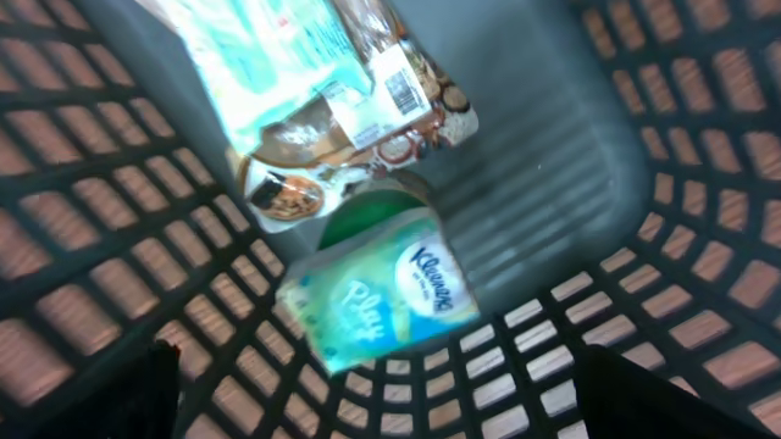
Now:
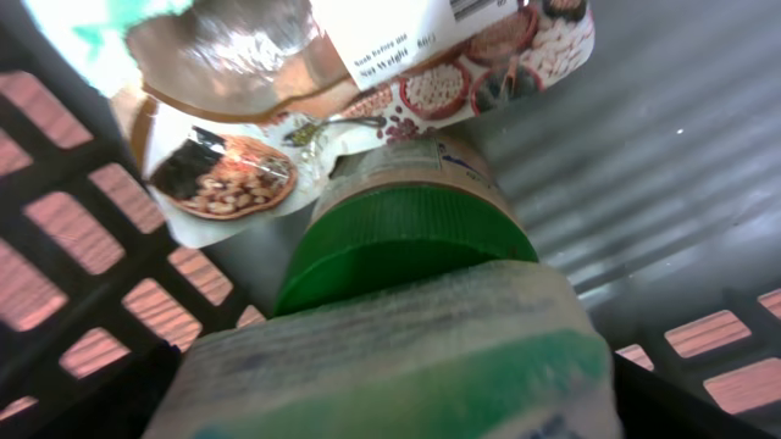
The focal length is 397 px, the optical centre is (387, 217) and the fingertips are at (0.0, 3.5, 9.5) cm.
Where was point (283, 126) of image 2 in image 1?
[317, 169]
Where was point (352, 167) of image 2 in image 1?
[353, 190]
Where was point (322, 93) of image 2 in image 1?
[337, 152]
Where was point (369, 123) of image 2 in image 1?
[361, 167]
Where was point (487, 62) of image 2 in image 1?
[421, 134]
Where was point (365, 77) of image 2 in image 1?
[359, 143]
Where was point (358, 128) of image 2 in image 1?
[356, 169]
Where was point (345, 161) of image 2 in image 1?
[350, 188]
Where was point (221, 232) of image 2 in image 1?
[284, 225]
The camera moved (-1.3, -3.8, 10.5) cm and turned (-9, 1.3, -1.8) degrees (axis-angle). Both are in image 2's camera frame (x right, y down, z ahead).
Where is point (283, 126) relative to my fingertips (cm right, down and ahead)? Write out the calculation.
In image 1: (317, 169)
Lens distortion: small
Corrected for the turn = (317, 169) rotated by (9, -1.3, 1.8) degrees = (308, 101)
Shift in x = 308 - 283 = 25 px
Pixels from centre = 308 - 387 = -79 px
Depth = (focal length × move right - pixels from centre × move ahead) / shift = (397 × (-1.3) - (-79) × 10.5) / 25 = (-516.1 - (-829.5)) / 25 = 313.4 / 25 = 12.5 cm
Right of the camera = (x - centre x) × depth / focal length = (283 - 387) × 12.5 / 397 = -3.3 cm
Down from the camera = (y - centre y) × depth / focal length = (126 - 217) × 12.5 / 397 = -2.9 cm
Offset = (right, down, depth) - fingertips = (-3.3, -2.9, 12.5) - (0.0, 3.5, 9.5) = (-3.3, -6.4, 3.0) cm
Between the fingers? no
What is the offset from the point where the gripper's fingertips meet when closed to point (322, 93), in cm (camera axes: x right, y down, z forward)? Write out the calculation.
In image 1: (337, 152)
Lens distortion: small
Corrected for the turn = (337, 152) rotated by (9, -1.3, 1.8) degrees = (329, 84)
Shift in y = 84 - 93 = -9 px, too small to triangulate
Depth ≈ 11.4 cm
Right of the camera = (x - centre x) × depth / focal length = (322 - 387) × 11.4 / 397 = -1.9 cm
Down from the camera = (y - centre y) × depth / focal length = (93 - 217) × 11.4 / 397 = -3.6 cm
Offset = (right, down, depth) - fingertips = (-1.9, -3.6, 11.4) - (0.0, 3.5, 9.5) = (-1.9, -7.1, 1.9) cm
Between the fingers? no
